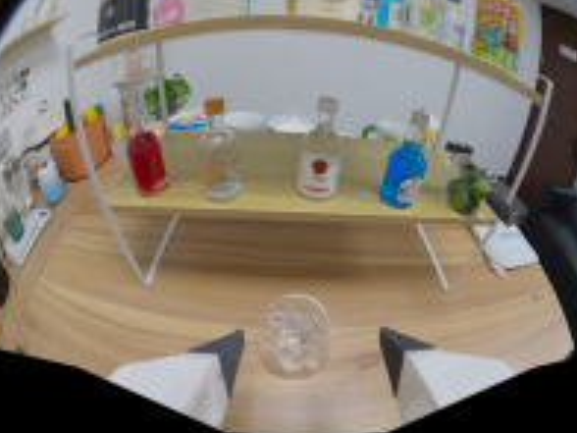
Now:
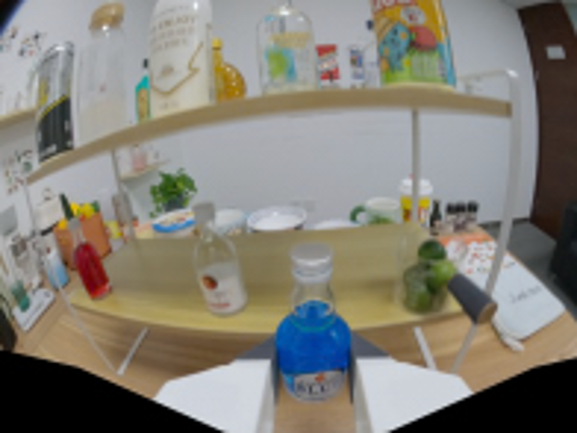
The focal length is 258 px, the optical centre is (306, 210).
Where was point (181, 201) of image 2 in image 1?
[175, 105]
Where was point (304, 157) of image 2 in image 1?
[300, 71]
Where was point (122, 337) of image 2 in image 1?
[145, 242]
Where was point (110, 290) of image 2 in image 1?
[166, 183]
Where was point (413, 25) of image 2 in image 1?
[508, 32]
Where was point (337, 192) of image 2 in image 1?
hidden
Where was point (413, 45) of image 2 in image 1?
[505, 44]
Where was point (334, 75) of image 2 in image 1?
hidden
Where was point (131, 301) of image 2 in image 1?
[201, 192]
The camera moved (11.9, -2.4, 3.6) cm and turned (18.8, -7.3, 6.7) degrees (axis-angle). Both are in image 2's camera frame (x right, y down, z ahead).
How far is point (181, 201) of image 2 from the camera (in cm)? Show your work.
Match in image 1: (175, 105)
Lens distortion: too large to triangulate
Estimated depth ≈ 134.2 cm
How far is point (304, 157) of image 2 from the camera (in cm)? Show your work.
Match in image 1: (300, 71)
Lens distortion: too large to triangulate
Estimated depth ≈ 198.0 cm
